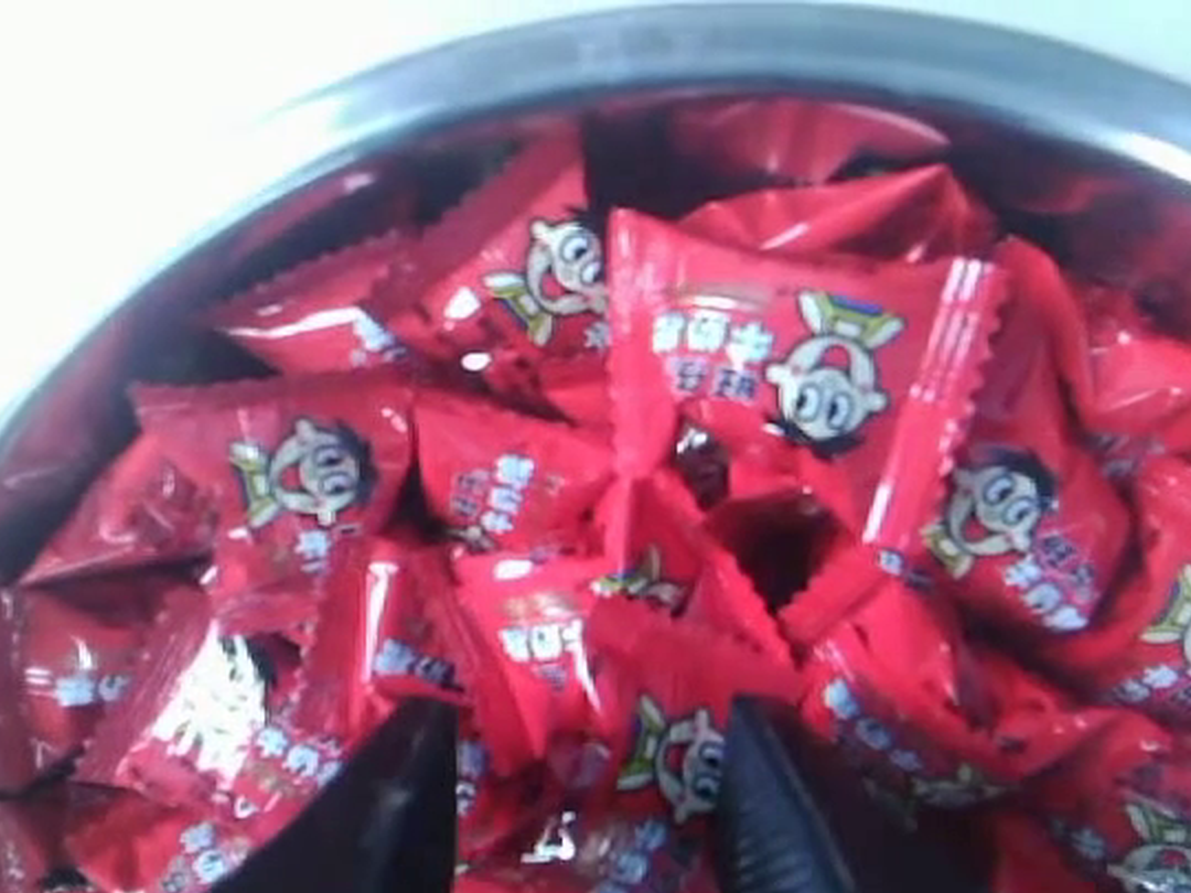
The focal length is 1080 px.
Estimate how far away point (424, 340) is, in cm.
13.3
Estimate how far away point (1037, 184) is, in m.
0.12
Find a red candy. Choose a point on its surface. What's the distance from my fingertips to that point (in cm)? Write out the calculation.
Where the fingertips would meet: at (592, 771), depth: about 12.0 cm
Red candy: at (792, 358), depth: about 11.1 cm
Forward = object depth - fingertip depth = 11.1 - 12.0 = -0.9 cm
Right of the fingertips: about 2.0 cm
Down from the fingertips: about -4.5 cm
Straight-line distance = sqrt(forward^2 + right^2 + down^2) = sqrt((-0.9)^2 + 2.0^2 + (-4.5)^2) = 5.0 cm
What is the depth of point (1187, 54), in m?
0.14
